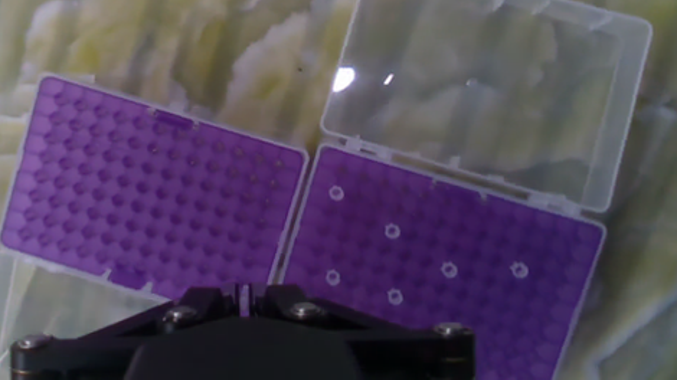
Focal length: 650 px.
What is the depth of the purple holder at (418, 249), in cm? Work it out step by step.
True size ≈ 12.1 cm
Edges: (295, 229), (577, 313)
Size in pixels = √((577 − 295)² + (313 − 229)²) = 294 px
Distance from the camera = focal length × true size ÷ size in pixels = 650 × 12.1 ÷ 294 = 26.8 cm
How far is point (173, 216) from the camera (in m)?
0.284
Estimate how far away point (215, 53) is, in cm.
32.0
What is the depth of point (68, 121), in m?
0.284
